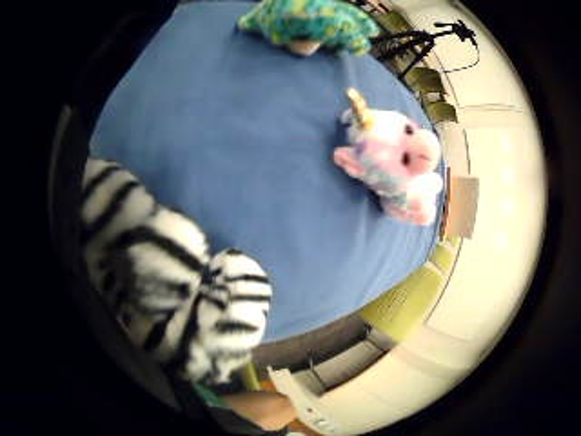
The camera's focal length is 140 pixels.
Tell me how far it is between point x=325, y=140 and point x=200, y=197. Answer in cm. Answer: 11.6 centimetres
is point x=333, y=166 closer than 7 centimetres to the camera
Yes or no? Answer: no
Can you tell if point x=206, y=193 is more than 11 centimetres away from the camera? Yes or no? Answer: no
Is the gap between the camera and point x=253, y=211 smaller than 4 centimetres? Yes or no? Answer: no
